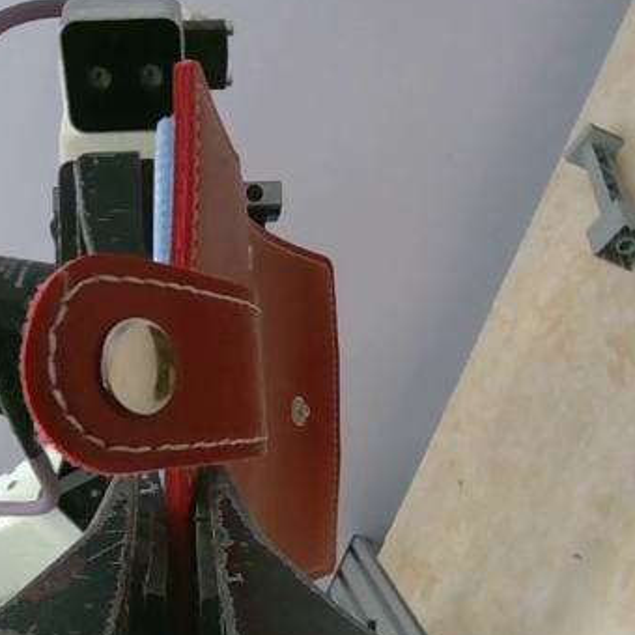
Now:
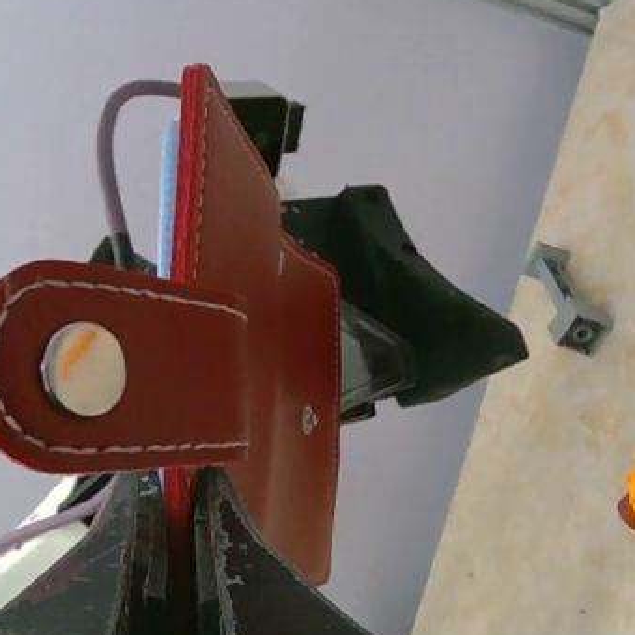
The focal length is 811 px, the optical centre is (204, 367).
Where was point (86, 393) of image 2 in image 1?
moved
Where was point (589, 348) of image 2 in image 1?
[630, 261]
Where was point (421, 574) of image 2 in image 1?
[408, 465]
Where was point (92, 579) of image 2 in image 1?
on the gripper
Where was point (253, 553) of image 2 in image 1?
on the gripper
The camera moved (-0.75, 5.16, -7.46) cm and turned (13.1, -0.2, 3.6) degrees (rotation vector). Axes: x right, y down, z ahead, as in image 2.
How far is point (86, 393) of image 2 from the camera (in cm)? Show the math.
Match in image 1: it moved, so can't triangulate
Depth by eye: about 10.1 cm
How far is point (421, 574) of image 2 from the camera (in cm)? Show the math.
Match in image 1: (408, 465)
Lens distortion: small
Corrected for the turn = (408, 465) rotated by (-13.1, 0.2, -3.6) degrees = (434, 648)
Shift in y = 648 - 574 = 74 px
Pixels from centre = 648 - 367 = 281 px
Depth = (focal length * move down - pixels from centre * move ahead) / shift = (811 * 5.16 - 281 * (-7.46)) / 74 = (4184.76 - (-2096.26)) / 74 = 6281.02 / 74 = 84.9 cm
